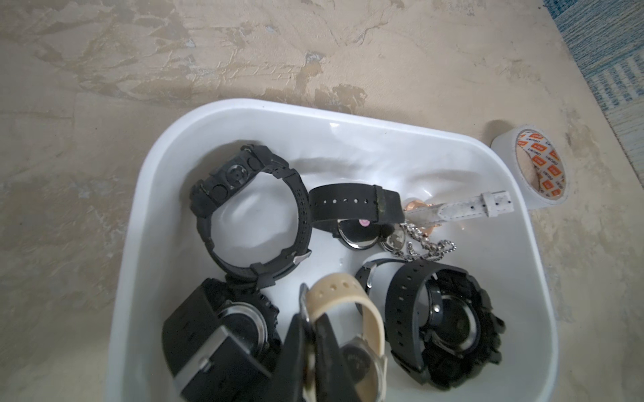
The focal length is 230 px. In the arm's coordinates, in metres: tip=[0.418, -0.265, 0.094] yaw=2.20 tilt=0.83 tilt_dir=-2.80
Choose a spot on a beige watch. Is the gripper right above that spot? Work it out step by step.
Beige watch: at (369, 313)
Spot straight below the gripper: (311, 322)
Error right in the image ≈ 0.030 m
Error up in the image ≈ 0.002 m
Image right, in the arm's axes = (cos(yaw), sin(yaw)) = (cos(2.20), sin(2.20)) = (-0.589, 0.808)
Image up, in the arm's axes = (-sin(yaw), cos(yaw)) = (-0.808, -0.589)
Move = error right × image right + error up × image up = 0.030 × (-0.589, 0.808) + 0.002 × (-0.808, -0.589) = (-0.019, 0.023) m
New position = tip + move = (0.418, -0.265) + (-0.019, 0.023) = (0.399, -0.242) m
Length of the move = √((-0.019)² + 0.023²) = 0.030 m
Lined up (within 0.02 m)? 0.030 ≥ 0.02, so no
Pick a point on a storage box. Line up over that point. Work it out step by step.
Storage box: at (243, 104)
Spot straight below the gripper: (311, 322)
Error right in the image ≈ -0.036 m
Error up in the image ≈ 0.094 m
Image right, in the arm's axes = (cos(yaw), sin(yaw)) = (cos(2.20), sin(2.20)) = (-0.589, 0.808)
Image up, in the arm's axes = (-sin(yaw), cos(yaw)) = (-0.808, -0.589)
Move = error right × image right + error up × image up = -0.036 × (-0.589, 0.808) + 0.094 × (-0.808, -0.589) = (-0.055, -0.084) m
New position = tip + move = (0.418, -0.265) + (-0.055, -0.084) = (0.363, -0.349) m
Length of the move = √((-0.055)² + (-0.084)²) = 0.100 m
Lined up before the move (within 0.02 m)? 0.100 ≥ 0.02, so no
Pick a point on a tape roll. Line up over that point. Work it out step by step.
Tape roll: at (532, 166)
Spot straight below the gripper: (311, 322)
Error right in the image ≈ 0.312 m
Error up in the image ≈ 0.138 m
Image right, in the arm's axes = (cos(yaw), sin(yaw)) = (cos(2.20), sin(2.20)) = (-0.589, 0.808)
Image up, in the arm's axes = (-sin(yaw), cos(yaw)) = (-0.808, -0.589)
Move = error right × image right + error up × image up = 0.312 × (-0.589, 0.808) + 0.138 × (-0.808, -0.589) = (-0.295, 0.171) m
New position = tip + move = (0.418, -0.265) + (-0.295, 0.171) = (0.123, -0.094) m
Length of the move = √((-0.295)² + 0.171²) = 0.341 m
Lined up before the move (within 0.02 m)? 0.341 ≥ 0.02, so no
